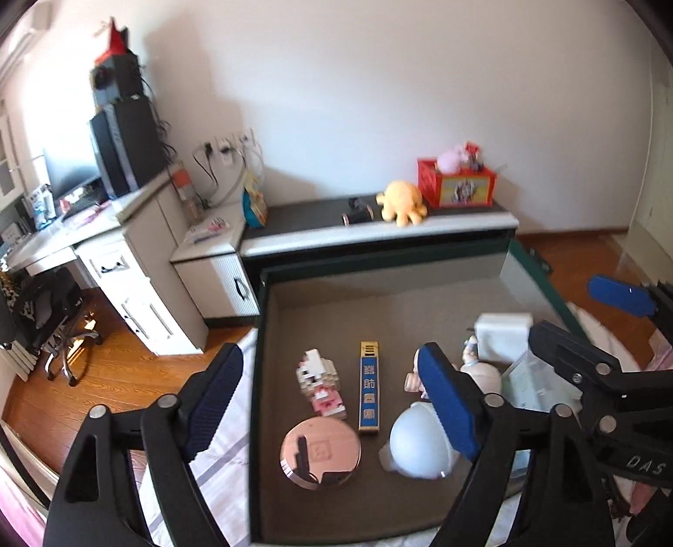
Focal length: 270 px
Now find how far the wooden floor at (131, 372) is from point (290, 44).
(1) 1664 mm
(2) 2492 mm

(1)

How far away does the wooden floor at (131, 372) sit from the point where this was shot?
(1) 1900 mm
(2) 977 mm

(2)

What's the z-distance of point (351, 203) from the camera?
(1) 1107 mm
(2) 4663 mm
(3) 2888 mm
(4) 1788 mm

(1)

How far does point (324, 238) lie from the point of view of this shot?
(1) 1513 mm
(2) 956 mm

(2)

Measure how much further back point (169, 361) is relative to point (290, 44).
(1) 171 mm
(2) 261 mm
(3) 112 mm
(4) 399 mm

(2)

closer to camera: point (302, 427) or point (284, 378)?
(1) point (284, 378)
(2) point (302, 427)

(2)

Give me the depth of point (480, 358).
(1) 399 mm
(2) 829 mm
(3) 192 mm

(3)

